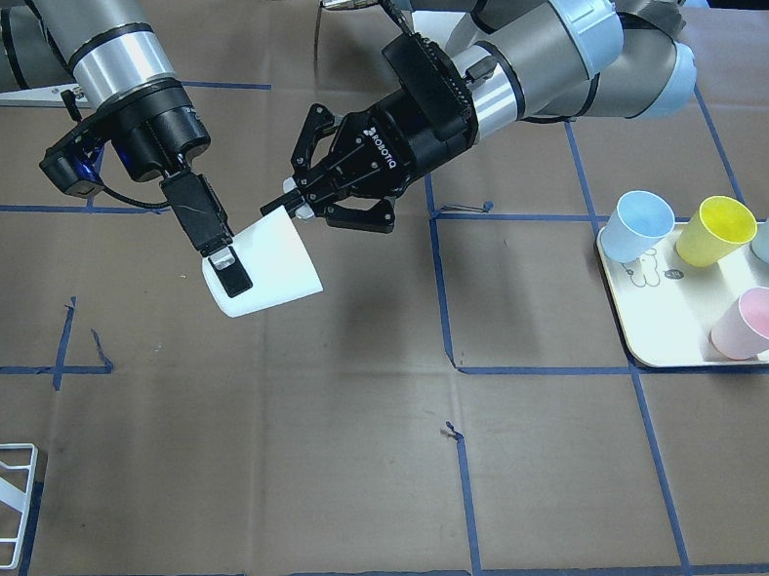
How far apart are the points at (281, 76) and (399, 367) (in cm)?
52.6
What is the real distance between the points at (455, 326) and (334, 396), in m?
0.191
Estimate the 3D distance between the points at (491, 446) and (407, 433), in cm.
10.2
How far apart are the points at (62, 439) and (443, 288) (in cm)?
51.8
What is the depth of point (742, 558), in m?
0.771
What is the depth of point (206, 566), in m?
0.736
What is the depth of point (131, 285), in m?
0.905
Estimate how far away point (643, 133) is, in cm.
108.8
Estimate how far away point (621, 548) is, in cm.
76.8
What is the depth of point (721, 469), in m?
0.819
